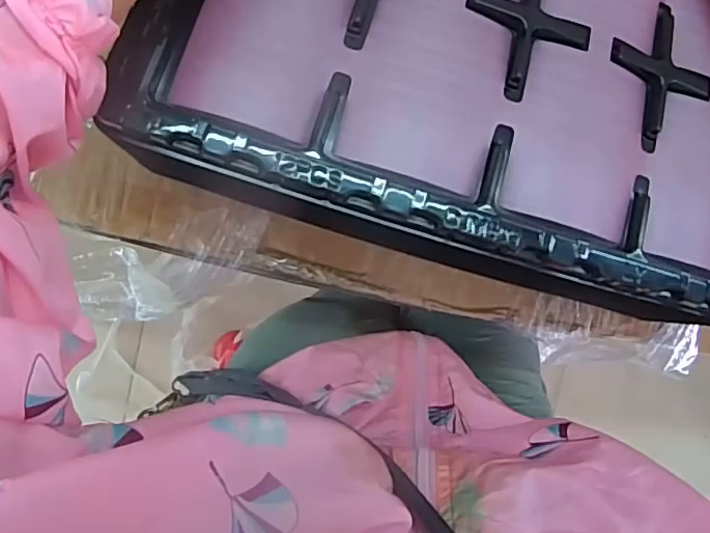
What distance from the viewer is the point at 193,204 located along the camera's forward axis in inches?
15.52

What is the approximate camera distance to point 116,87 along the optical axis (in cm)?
26.4

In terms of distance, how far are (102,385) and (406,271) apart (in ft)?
2.864

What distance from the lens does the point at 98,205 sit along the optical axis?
39.3cm

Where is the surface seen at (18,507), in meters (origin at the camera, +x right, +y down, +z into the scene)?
(-0.095, 0.074, 0.156)

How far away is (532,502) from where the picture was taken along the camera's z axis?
288 millimetres

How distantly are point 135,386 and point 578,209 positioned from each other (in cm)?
99.9

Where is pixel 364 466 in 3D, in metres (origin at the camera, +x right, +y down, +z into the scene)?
(0.005, 0.095, 0.292)

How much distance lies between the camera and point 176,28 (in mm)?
271

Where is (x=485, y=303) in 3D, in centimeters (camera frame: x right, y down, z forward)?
(8.6, 2.6, 41.7)

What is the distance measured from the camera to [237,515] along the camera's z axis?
239 mm

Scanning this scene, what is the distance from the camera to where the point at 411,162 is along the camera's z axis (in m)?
0.287

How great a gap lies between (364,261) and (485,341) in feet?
0.743

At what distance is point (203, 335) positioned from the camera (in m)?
1.124

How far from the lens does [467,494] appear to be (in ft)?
1.000
